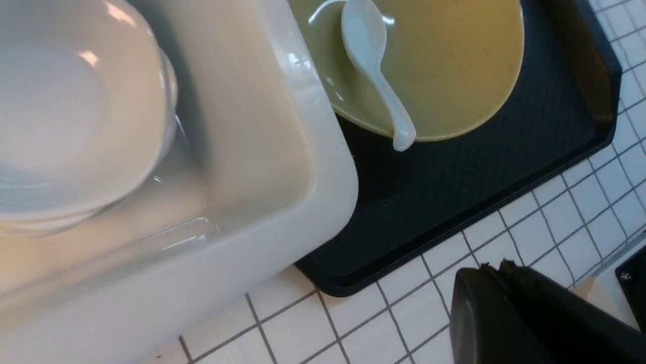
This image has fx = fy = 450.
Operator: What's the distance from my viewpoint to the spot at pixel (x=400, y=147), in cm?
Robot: Around 28 centimeters.
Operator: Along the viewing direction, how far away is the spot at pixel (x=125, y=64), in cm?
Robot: Around 25 centimeters.
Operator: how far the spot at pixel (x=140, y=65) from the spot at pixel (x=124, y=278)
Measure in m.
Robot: Around 0.14 meters.
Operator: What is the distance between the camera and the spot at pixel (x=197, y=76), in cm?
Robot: Around 26 centimeters.
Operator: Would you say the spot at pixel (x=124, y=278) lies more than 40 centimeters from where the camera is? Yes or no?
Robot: No.
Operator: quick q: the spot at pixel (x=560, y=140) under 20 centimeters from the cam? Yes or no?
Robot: No.
